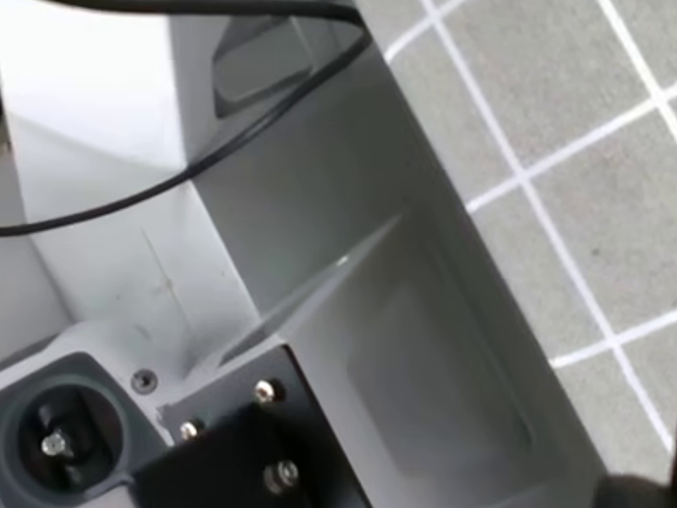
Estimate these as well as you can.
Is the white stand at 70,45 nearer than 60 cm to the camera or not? yes
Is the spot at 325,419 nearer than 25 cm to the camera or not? no
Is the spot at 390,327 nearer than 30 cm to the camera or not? no
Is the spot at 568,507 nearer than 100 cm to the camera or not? yes
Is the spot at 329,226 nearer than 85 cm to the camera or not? yes
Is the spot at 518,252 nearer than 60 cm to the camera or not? yes
